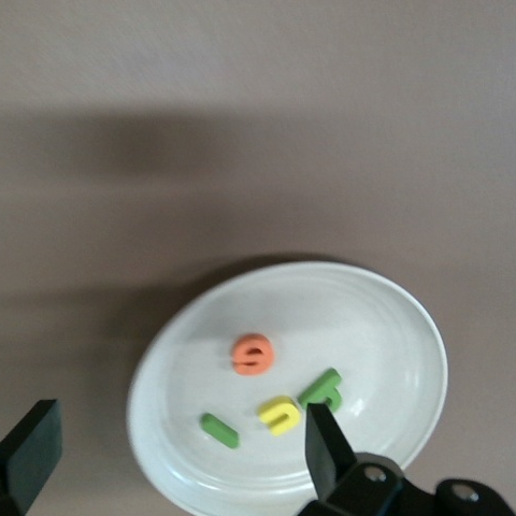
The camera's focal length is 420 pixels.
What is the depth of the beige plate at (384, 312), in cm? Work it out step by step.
Real size ≈ 19.3 cm
Opposite edges: (133, 451), (434, 324)
Size in pixels = √((434 − 133)² + (451 − 324)²) = 327 px
Depth = focal length × real size / size in pixels = 420 × 19.3 / 327 = 24.8 cm
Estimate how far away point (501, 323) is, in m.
0.276
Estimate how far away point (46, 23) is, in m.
0.191
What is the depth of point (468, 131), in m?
0.228
